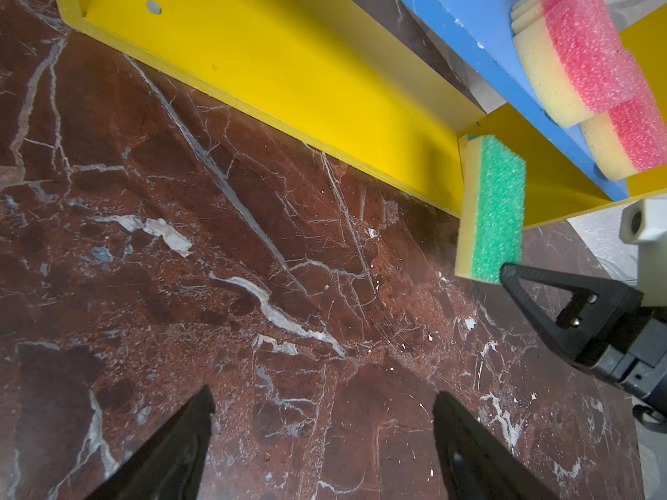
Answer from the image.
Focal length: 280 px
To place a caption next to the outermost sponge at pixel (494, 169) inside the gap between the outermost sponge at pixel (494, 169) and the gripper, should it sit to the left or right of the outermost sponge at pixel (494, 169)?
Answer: Left
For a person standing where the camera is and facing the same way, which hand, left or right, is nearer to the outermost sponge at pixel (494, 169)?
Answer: Right
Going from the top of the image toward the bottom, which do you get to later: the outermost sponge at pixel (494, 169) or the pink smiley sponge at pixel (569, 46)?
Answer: The outermost sponge
